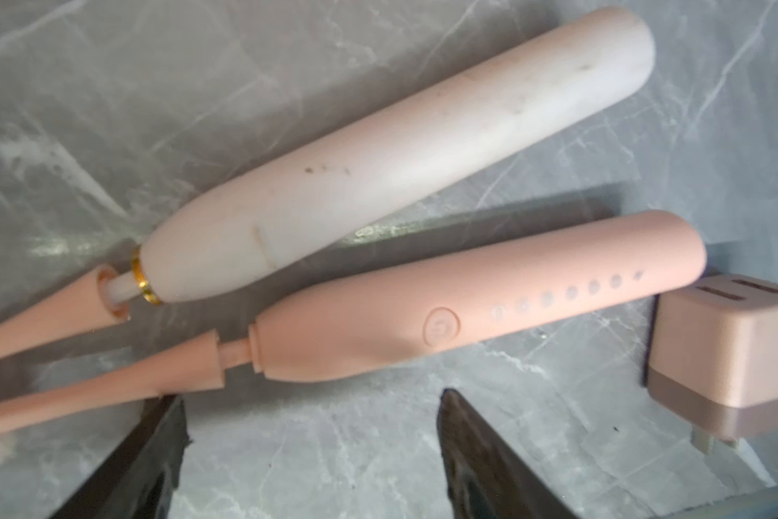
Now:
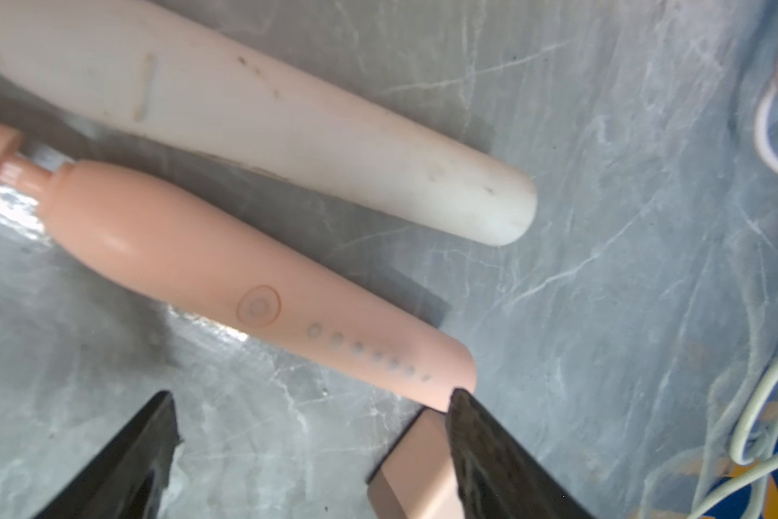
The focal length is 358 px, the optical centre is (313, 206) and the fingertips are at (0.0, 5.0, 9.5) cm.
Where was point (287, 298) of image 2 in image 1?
[457, 305]
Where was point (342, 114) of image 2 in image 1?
[405, 133]
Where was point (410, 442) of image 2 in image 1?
[665, 326]
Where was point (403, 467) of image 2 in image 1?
[673, 353]
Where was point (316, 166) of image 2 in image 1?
[410, 189]
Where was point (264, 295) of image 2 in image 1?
[438, 318]
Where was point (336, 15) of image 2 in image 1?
[343, 51]
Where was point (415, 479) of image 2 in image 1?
[696, 359]
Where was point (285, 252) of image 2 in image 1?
[429, 268]
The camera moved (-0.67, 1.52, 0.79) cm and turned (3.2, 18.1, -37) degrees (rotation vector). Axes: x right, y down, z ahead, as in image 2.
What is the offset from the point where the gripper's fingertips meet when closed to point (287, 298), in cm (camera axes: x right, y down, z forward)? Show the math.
In image 1: (457, 305)
Lens distortion: small
With the camera's turn undone = (457, 305) rotated by (-3.2, -18.1, 37) degrees = (255, 352)
Shift in y = 352 - 298 = 54 px
Pixels from centre = 352 - 206 = 146 px
Depth = (focal length * move down - pixels from centre * move ahead) / shift = (358 * 1.52 - 146 * 0.79) / 54 = (544.16 - 115.34) / 54 = 428.82 / 54 = 7.9 cm
Right of the camera = (x - centre x) * depth / focal length = (287 - 313) * 7.9 / 358 = -0.6 cm
Down from the camera = (y - centre y) * depth / focal length = (298 - 206) * 7.9 / 358 = 2.0 cm
Offset = (right, down, depth) - fingertips = (-0.6, 2.0, 7.9) - (0.0, 5.0, 9.5) = (-0.6, -3.0, -1.6) cm
Would closing now pinch that exact spot? no
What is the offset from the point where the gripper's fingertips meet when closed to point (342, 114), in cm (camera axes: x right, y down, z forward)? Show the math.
In image 1: (405, 133)
Lens distortion: small
With the camera's turn undone = (405, 133) rotated by (-3.2, -18.1, 37) degrees = (315, 187)
Shift in y = 187 - 114 = 73 px
Pixels from centre = 187 - 206 = -19 px
Depth = (focal length * move down - pixels from centre * move ahead) / shift = (358 * 1.52 - (-19) * 0.79) / 73 = (544.16 - (-15.01)) / 73 = 559.17 / 73 = 7.7 cm
Right of the camera = (x - centre x) * depth / focal length = (342 - 313) * 7.7 / 358 = 0.6 cm
Down from the camera = (y - centre y) * depth / focal length = (114 - 206) * 7.7 / 358 = -2.0 cm
Offset = (right, down, depth) - fingertips = (0.6, -2.0, 7.7) - (0.0, 5.0, 9.5) = (0.6, -7.0, -1.8) cm
Would closing now pinch that exact spot? no
